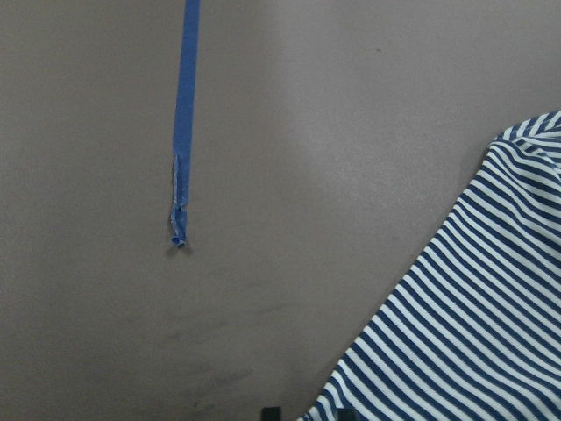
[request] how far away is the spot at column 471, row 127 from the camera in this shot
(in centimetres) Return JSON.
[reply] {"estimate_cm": 24.9}
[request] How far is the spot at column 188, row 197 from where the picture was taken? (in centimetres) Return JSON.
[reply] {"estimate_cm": 21.0}
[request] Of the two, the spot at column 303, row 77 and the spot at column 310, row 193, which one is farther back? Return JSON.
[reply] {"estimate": "spot at column 303, row 77"}
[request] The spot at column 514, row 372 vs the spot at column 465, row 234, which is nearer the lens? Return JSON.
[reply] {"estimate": "spot at column 514, row 372"}
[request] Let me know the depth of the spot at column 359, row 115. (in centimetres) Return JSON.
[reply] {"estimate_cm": 24.6}
